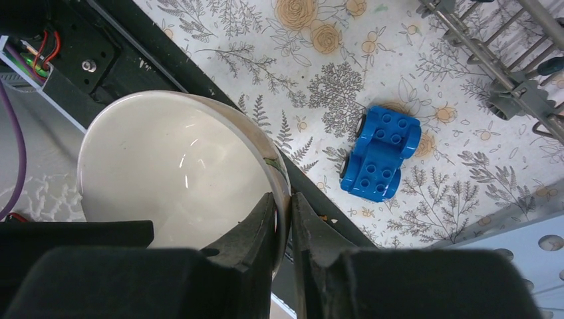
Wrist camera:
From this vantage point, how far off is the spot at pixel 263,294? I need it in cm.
Close to 8.3 centimetres.
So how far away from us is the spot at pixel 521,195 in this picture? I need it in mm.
Looks like 307 millimetres.
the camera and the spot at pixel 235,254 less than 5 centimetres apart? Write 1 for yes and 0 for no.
0
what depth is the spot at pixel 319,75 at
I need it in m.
Looks like 0.297 metres.
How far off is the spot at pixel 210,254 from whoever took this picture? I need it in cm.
7.2 centimetres from the camera.
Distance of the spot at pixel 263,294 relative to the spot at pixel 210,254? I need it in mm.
approx 22 millimetres
